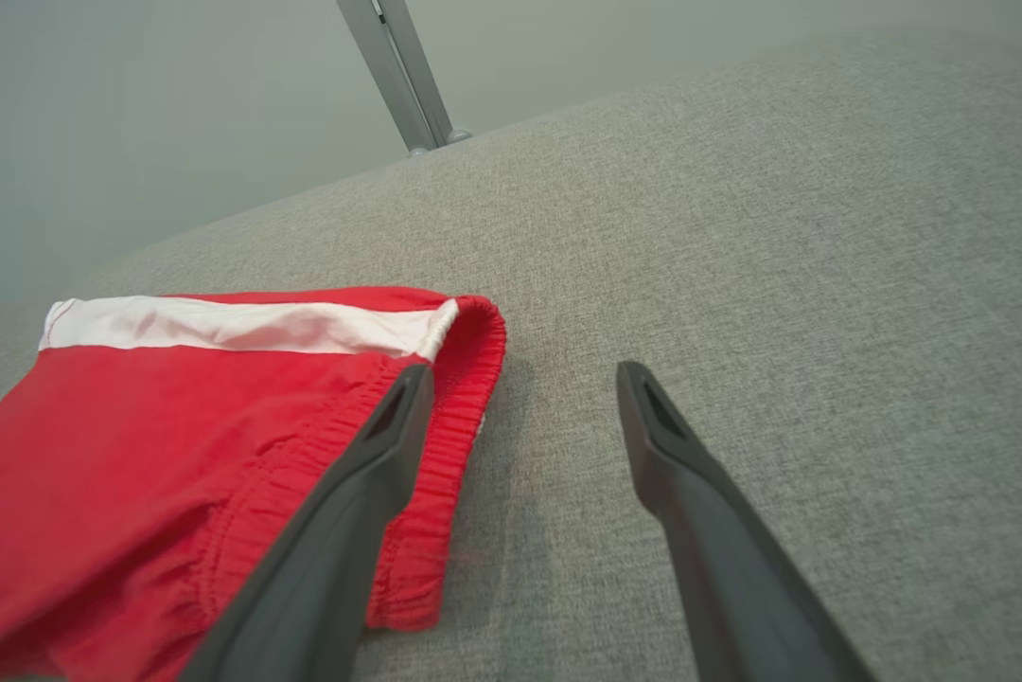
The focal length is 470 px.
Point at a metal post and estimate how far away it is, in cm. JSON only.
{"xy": [394, 66], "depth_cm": 54.2}
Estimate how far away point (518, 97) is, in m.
0.58
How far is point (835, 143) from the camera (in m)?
0.21
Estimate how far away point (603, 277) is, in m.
0.19
